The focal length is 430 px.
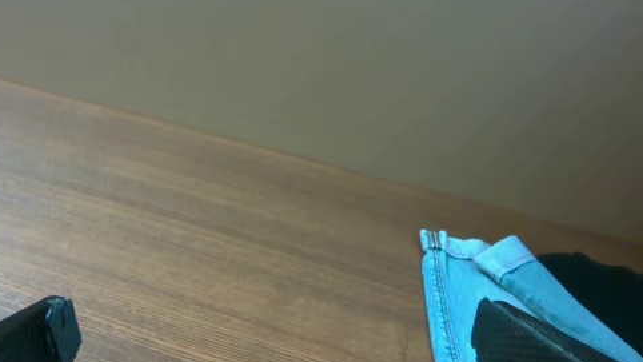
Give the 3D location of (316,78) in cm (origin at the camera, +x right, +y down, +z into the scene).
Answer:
(-0.7, -13.7, 57.2)

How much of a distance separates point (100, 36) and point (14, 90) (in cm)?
17.2

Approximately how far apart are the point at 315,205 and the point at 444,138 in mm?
203

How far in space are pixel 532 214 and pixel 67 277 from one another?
579 millimetres

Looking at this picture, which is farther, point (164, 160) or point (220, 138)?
point (220, 138)

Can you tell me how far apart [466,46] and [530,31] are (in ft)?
0.23

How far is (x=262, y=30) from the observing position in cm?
55.0

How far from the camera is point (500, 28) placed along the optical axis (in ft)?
1.71

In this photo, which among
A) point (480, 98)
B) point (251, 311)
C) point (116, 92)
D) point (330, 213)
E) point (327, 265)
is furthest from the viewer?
point (116, 92)

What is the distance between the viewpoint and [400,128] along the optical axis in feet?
1.95

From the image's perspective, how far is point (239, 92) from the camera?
593mm

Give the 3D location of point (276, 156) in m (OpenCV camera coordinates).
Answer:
(-0.065, -0.034, 0.612)

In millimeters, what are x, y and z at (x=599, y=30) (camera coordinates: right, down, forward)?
(312, -171, 512)

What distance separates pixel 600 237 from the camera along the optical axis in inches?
24.66

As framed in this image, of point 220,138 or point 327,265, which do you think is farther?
point 220,138

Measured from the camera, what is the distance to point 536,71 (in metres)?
0.54

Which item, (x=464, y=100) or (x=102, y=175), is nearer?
(x=102, y=175)

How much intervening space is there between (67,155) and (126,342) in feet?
0.94

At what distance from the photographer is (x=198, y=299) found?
13.56 inches

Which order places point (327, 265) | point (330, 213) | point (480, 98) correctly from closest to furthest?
point (327, 265)
point (330, 213)
point (480, 98)

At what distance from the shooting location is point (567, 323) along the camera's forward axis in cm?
41.2

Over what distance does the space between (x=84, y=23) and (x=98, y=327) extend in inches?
18.10

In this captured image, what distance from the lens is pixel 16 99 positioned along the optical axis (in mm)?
581
